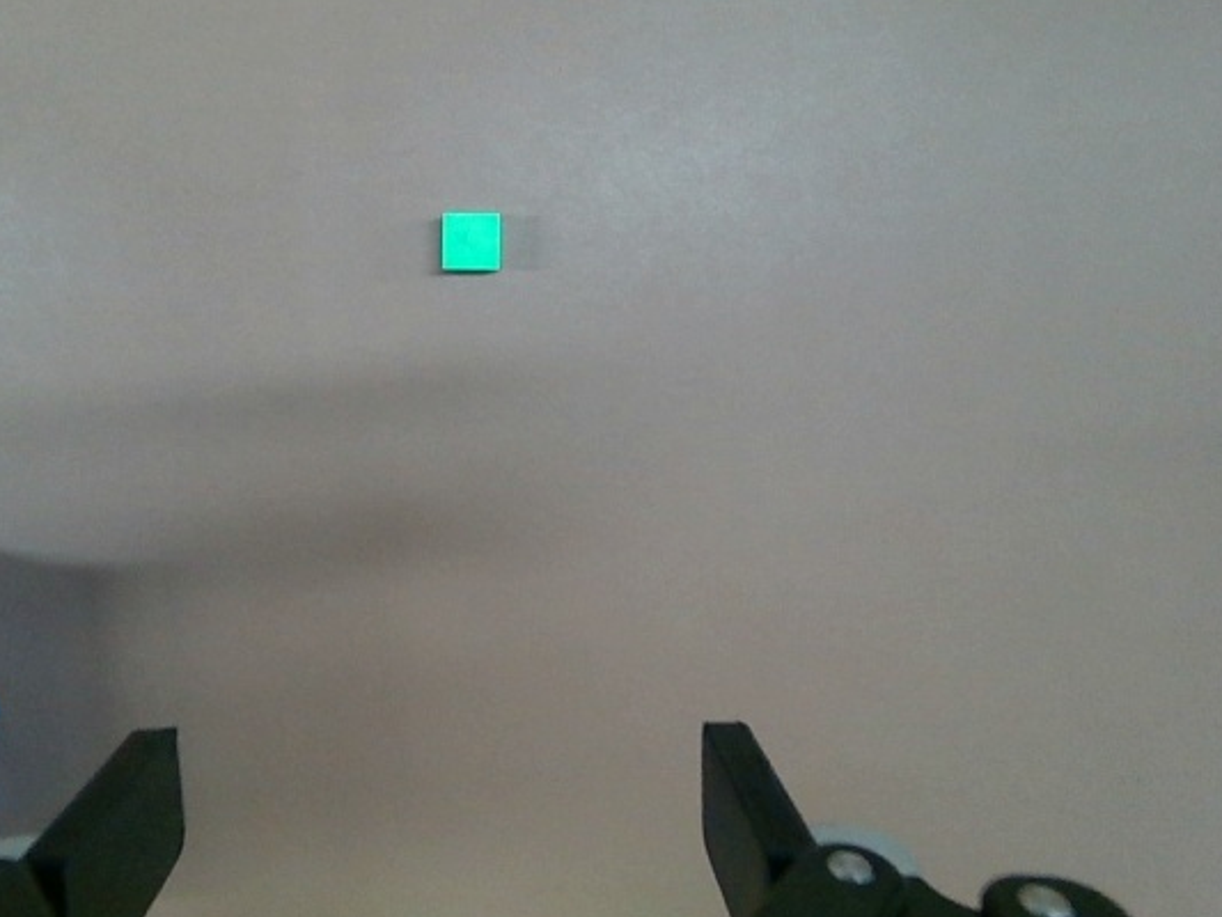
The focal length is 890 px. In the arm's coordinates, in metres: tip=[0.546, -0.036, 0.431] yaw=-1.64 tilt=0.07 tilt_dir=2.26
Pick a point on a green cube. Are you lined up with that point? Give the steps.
Green cube: pixel (473, 232)
Spot straight below the gripper: (510, 401)
Gap right in the picture: about -0.022 m
Gap up in the picture: about 0.111 m
Picture right, in the arm's axes = (cos(yaw), sin(yaw)) = (cos(-1.64), sin(-1.64)) = (-0.069, -0.998)
Picture up, in the arm's axes = (-sin(yaw), cos(yaw)) = (0.998, -0.069)
Move = gap right * picture right + gap up * picture up = -0.022 * (-0.069, -0.998) + 0.111 * (0.998, -0.069) = (0.112, 0.014) m
New position = tip + move = (0.546, -0.036) + (0.112, 0.014) = (0.658, -0.022) m
Distance to move = sqrt(0.112^2 + 0.014^2) = 0.113 m
Lined up (within 0.02 m)? 0.113 >= 0.02, so no
